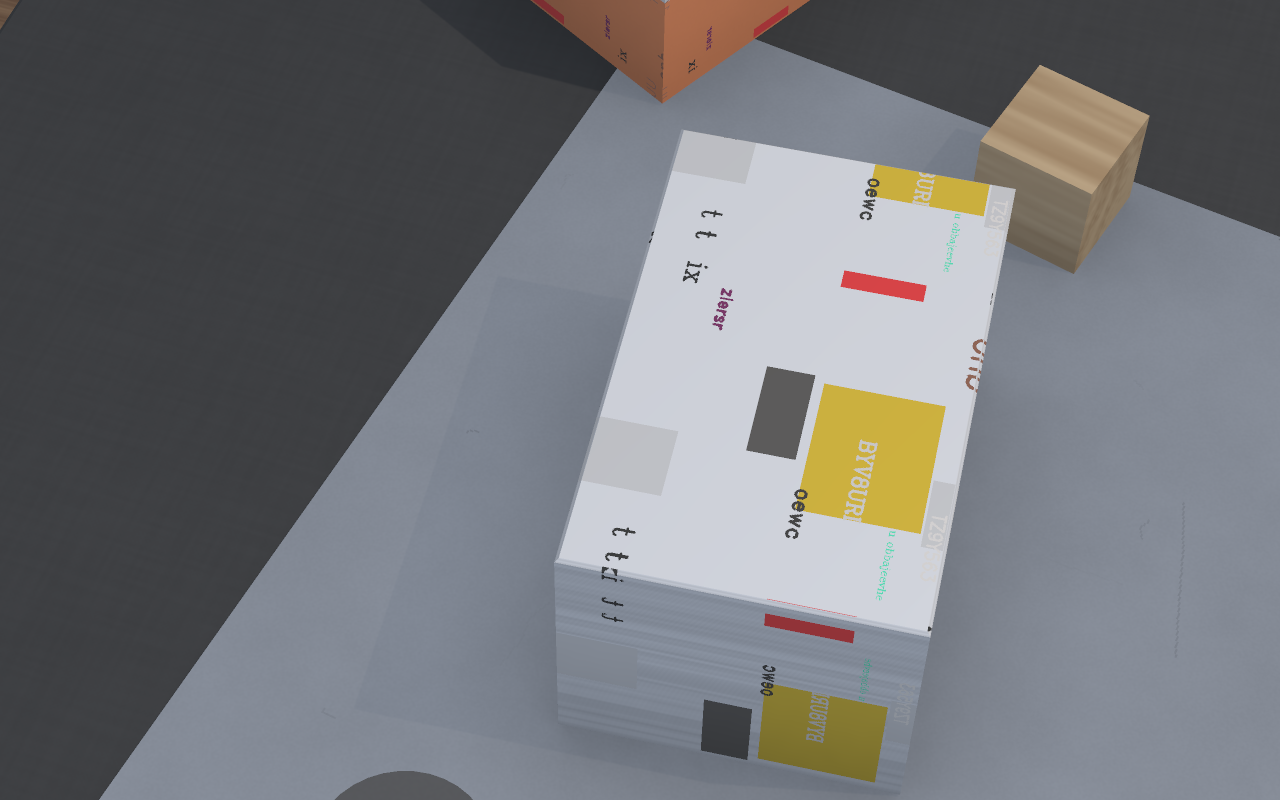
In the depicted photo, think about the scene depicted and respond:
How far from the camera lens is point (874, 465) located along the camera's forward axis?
1.821 ft

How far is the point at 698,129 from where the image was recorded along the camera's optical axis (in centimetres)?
70.0

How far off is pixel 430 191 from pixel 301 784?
0.566 feet

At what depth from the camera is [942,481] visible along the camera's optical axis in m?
0.553

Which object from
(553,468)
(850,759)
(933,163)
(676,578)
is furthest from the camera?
(933,163)

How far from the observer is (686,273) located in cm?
58.4

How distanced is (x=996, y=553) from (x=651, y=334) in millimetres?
107

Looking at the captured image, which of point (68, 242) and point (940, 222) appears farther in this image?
point (68, 242)

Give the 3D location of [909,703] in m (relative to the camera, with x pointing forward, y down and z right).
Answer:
(0.554, 0.063, 0.056)

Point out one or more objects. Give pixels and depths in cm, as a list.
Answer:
- block (1062,165): 65.4 cm

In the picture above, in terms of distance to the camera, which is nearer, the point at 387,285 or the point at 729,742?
the point at 729,742

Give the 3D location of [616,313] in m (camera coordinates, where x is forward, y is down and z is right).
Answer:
(0.664, -0.021, -0.006)

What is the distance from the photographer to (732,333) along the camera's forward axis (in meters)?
0.575

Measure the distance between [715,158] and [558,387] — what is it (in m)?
0.078

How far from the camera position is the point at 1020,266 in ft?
2.213

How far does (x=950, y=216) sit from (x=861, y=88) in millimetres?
123

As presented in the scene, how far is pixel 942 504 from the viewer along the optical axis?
1.802 feet

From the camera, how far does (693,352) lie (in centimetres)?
57.2
